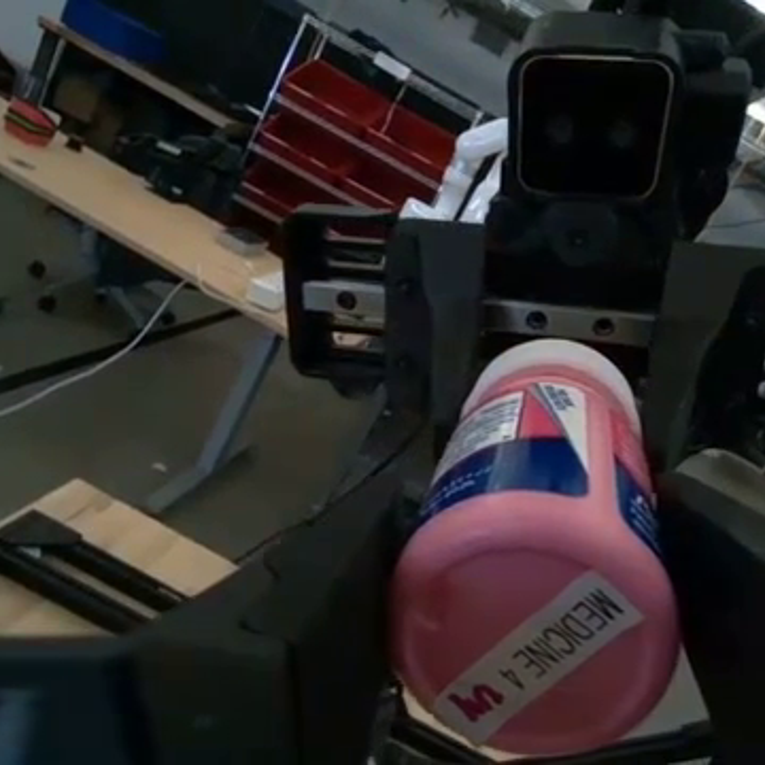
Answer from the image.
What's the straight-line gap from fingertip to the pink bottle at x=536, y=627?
approximately 29 millimetres
